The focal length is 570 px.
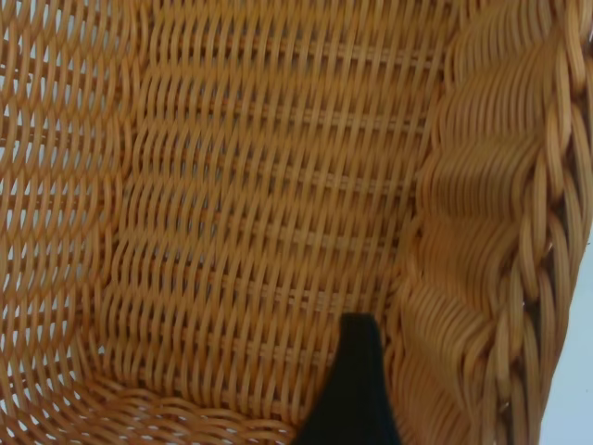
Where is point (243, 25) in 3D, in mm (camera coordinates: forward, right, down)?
(221, -23, -79)

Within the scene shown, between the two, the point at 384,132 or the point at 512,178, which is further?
the point at 384,132

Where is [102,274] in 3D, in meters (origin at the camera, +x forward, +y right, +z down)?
(0.240, -0.084, 0.019)

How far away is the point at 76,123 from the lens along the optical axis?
0.218 m

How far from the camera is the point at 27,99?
19.9 cm

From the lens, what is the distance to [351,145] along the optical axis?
21.3 cm

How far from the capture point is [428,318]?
18.0 cm

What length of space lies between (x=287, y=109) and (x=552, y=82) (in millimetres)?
105

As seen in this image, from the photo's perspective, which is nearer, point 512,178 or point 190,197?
point 512,178

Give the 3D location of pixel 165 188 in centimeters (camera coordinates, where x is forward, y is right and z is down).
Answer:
(23.1, -5.6, -1.7)

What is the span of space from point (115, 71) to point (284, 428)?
15.6 centimetres

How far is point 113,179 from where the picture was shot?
235 mm

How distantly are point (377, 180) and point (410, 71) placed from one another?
0.042 m

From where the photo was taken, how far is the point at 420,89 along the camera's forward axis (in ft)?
0.690

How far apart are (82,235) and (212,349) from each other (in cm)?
7.0

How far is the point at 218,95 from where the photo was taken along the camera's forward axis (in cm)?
22.3

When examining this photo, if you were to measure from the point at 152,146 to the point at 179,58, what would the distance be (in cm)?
3.7

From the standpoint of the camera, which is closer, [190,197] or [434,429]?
[434,429]

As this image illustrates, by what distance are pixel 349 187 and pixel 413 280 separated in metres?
0.042

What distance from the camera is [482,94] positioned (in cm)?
17.5

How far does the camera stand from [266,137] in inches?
8.67
